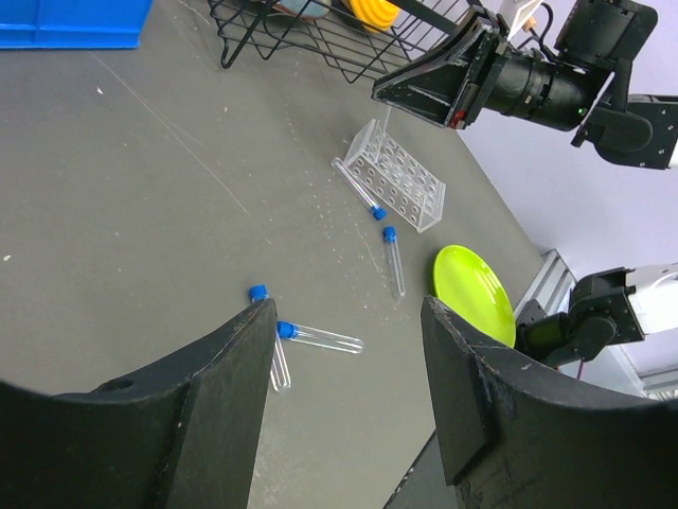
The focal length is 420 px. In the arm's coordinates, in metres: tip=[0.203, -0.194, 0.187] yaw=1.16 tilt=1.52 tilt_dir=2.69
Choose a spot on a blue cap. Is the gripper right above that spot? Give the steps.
Blue cap: pixel (286, 329)
Spot straight below the gripper: (186, 414)
Offset right in the image ≈ 0.061 m
Offset up in the image ≈ 0.075 m
Image right, in the arm's axes = (cos(yaw), sin(yaw)) = (cos(1.16), sin(1.16)) = (0.399, 0.917)
Image up, in the arm's axes = (-sin(yaw), cos(yaw)) = (-0.917, 0.399)
Move = offset right × image right + offset up × image up = 0.061 × (0.399, 0.917) + 0.075 × (-0.917, 0.399) = (-0.044, 0.086) m
Goal = tip + move = (0.203, -0.194) + (-0.044, 0.086) = (0.159, -0.108) m
Distance to move = √((-0.044)² + 0.086²) = 0.097 m
Lined up (within 0.02 m)? 0.097 ≥ 0.02, so no
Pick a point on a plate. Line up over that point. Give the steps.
Plate: pixel (467, 285)
Spot straight below the gripper: (186, 414)
Offset right in the image ≈ 0.317 m
Offset up in the image ≈ 0.211 m
Image right, in the arm's axes = (cos(yaw), sin(yaw)) = (cos(1.16), sin(1.16)) = (0.399, 0.917)
Image up, in the arm's axes = (-sin(yaw), cos(yaw)) = (-0.917, 0.399)
Move = offset right × image right + offset up × image up = 0.317 × (0.399, 0.917) + 0.211 × (-0.917, 0.399) = (-0.067, 0.375) m
Goal = tip + move = (0.203, -0.194) + (-0.067, 0.375) = (0.136, 0.181) m
Distance to move = √((-0.067)² + 0.375²) = 0.381 m
Lined up before the move (within 0.02 m)? 0.381 ≥ 0.02, so no
